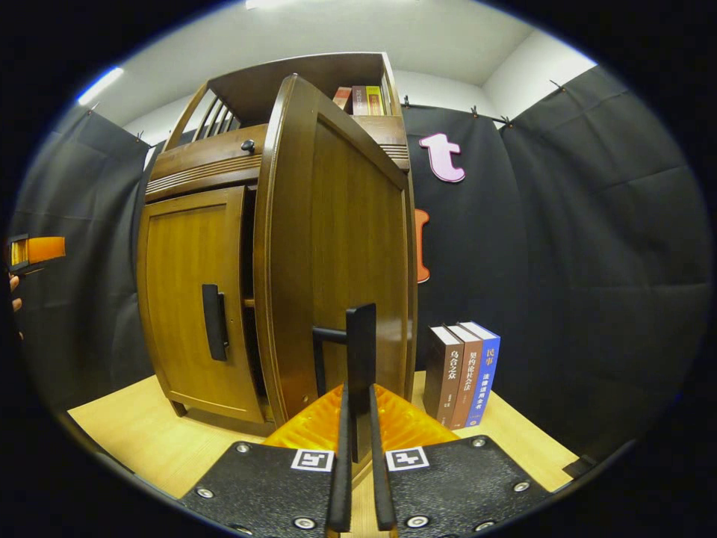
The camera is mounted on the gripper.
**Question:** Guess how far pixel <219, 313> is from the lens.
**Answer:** It's about 0.345m away.

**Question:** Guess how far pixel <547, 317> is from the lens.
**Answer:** It's about 0.729m away.

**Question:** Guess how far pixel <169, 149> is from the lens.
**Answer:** It's about 0.383m away.

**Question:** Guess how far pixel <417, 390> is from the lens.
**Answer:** It's about 0.667m away.

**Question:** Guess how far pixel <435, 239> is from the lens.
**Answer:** It's about 0.907m away.

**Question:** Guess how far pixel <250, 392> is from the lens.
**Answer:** It's about 0.374m away.

